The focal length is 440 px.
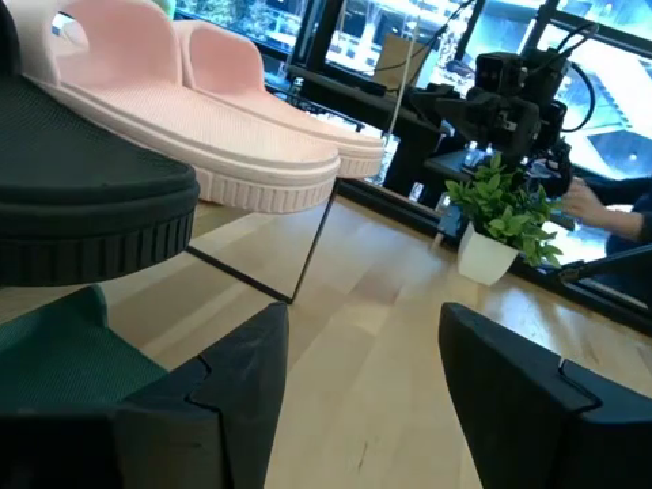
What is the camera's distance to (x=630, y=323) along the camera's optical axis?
0.671m

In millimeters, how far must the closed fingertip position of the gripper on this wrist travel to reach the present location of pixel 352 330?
312

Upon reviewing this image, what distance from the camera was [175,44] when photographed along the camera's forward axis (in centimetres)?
26.2

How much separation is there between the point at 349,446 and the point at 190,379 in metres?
0.253

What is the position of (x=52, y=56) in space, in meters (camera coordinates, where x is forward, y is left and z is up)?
(0.182, 0.114, 0.078)

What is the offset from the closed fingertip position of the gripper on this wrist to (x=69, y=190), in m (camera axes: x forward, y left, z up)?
(0.011, 0.081, 0.035)

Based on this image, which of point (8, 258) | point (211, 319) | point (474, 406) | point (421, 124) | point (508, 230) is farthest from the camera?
point (421, 124)

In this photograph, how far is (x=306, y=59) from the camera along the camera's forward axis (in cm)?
114.8

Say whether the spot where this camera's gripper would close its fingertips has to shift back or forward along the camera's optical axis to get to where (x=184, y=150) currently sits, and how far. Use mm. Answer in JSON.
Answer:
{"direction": "forward", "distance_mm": 63}

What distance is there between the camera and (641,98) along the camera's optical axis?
2840 millimetres

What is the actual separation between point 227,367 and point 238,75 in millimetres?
297

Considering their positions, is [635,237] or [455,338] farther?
[635,237]

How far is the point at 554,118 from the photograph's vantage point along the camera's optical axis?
0.619 metres

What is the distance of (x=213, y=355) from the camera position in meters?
0.076

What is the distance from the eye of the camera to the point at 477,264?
0.625m

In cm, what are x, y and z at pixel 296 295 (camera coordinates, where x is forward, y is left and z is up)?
(43.2, 2.9, -5.0)

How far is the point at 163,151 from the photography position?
173 millimetres

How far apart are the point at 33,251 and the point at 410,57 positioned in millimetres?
1137

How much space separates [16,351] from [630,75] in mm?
3569

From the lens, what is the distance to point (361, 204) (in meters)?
0.773

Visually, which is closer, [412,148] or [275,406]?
[275,406]

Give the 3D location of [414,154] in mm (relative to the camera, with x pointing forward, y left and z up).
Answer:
(1020, -206, 209)

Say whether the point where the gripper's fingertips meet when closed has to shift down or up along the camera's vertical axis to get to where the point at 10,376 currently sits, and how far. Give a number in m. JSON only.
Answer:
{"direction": "down", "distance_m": 0.056}

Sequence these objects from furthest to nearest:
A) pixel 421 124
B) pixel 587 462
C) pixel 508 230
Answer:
pixel 421 124 → pixel 508 230 → pixel 587 462

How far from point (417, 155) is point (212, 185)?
89.5cm

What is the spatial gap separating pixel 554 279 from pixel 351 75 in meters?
0.737

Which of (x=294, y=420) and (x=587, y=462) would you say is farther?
(x=294, y=420)
